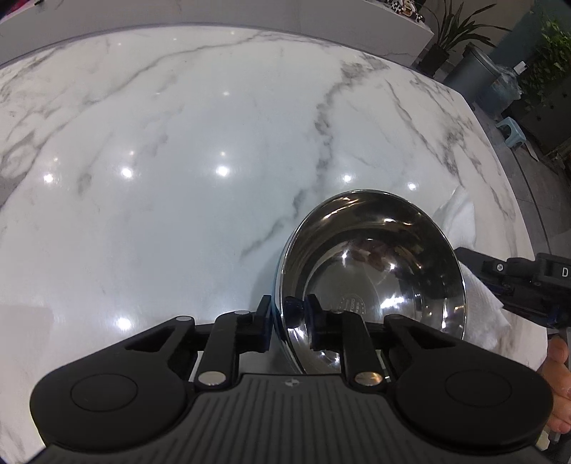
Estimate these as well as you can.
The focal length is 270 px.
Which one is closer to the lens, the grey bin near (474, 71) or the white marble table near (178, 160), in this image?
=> white marble table
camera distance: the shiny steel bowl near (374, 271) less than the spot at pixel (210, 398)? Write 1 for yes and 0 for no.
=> 0
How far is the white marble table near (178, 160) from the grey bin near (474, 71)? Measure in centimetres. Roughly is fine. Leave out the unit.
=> 180
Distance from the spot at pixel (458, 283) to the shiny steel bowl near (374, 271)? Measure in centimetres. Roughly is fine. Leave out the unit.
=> 6
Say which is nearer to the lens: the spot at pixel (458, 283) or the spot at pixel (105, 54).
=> spot at pixel (458, 283)
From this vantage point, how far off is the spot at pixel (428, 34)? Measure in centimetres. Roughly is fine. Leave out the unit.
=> 103
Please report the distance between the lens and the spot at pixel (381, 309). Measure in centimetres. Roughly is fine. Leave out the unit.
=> 18
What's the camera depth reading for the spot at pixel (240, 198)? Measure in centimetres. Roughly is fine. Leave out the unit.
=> 21
